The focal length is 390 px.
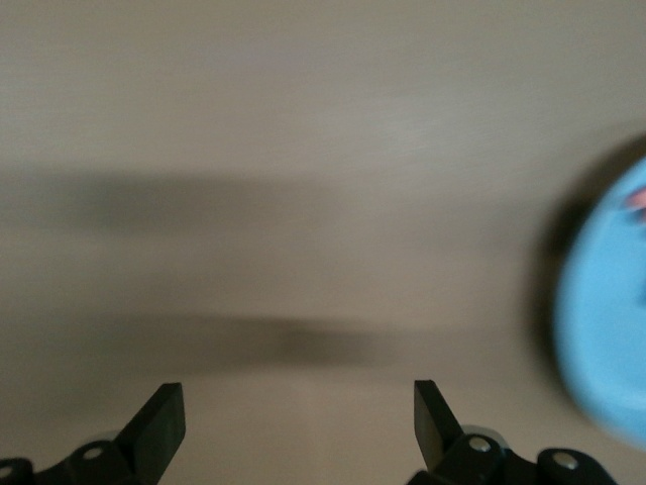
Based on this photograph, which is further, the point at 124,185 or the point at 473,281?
the point at 473,281

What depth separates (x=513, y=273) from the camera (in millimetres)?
228

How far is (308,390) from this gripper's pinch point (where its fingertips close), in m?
0.072

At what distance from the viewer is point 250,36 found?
0.630 feet

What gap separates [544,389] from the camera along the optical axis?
244 mm

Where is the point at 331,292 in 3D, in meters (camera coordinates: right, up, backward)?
(0.004, -0.027, -0.221)

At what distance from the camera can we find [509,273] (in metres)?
0.227

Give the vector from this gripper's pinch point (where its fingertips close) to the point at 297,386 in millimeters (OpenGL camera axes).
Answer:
(-6, -24, -66)

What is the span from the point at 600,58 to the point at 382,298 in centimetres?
17.6

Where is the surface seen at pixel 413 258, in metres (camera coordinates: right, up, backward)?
(0.050, -0.008, -0.221)

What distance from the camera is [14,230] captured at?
20.0 centimetres

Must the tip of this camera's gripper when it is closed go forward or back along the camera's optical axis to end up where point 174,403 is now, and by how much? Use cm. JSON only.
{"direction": "back", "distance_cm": 2.4}

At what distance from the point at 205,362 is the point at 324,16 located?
195 millimetres

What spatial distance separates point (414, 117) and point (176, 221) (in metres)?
0.137

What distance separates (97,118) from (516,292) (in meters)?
0.247

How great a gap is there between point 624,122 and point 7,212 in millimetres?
334

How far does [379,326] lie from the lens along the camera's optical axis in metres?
0.227

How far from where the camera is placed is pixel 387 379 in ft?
0.767

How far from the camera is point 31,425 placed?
0.220m

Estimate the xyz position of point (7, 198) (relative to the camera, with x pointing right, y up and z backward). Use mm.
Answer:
(-161, 23, -196)

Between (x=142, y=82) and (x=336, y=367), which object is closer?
(x=142, y=82)

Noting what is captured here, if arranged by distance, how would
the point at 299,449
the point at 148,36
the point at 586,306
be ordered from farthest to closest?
the point at 299,449 → the point at 586,306 → the point at 148,36

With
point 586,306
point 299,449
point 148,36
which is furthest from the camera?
point 299,449

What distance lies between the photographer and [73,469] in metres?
0.097

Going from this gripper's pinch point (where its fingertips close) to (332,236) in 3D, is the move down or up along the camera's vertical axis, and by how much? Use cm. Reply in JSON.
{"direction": "up", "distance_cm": 6.4}

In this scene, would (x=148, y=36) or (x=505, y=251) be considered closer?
(x=148, y=36)

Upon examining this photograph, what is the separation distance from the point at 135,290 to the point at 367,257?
0.128 metres
